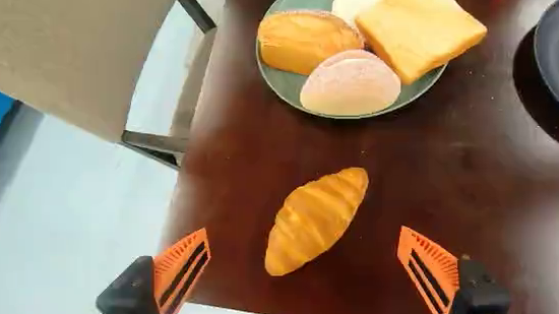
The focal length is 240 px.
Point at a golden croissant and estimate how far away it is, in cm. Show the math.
Pixel: (315, 215)
Opposite edges: (265, 265), (361, 169)
Apparent span = √((361 - 265)² + (265 - 169)²) = 136 px
True span ≈ 14.0 cm
Distance = focal length × true span / apparent span = 240 × 14.0 / 136 = 24.7 cm
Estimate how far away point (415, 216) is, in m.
0.261
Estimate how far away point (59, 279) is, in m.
1.084
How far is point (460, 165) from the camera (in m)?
0.270
